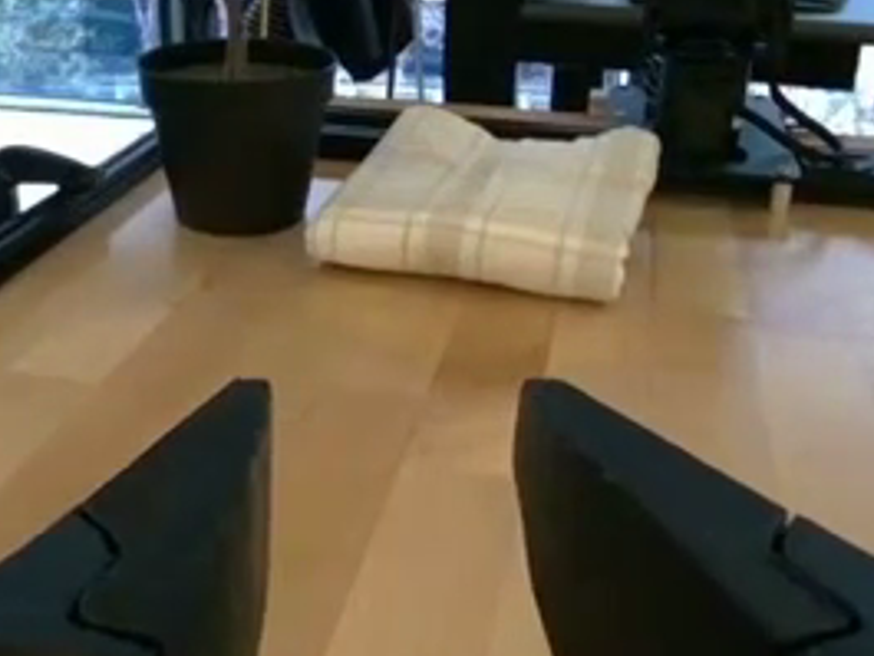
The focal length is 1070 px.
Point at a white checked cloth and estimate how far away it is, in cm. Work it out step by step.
Position in the image: (479, 209)
Edge pixels: (352, 177), (639, 218)
Span in the image = sqrt((639 - 352)^2 + (218 - 177)^2) = 290 px
Actual span ≈ 15.9 cm
Distance = focal length * actual span / span in the image = 1070 * 15.9 / 290 = 58.7 cm
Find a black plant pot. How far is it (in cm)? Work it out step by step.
Position in the image: (239, 126)
Edge pixels: (159, 136), (318, 136)
Span in the image = 318 - 159 = 159 px
Actual span ≈ 9.3 cm
Distance = focal length * actual span / span in the image = 1070 * 9.3 / 159 = 62.6 cm
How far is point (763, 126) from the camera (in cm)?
71.4
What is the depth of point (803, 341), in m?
0.517
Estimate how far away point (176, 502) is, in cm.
7.6
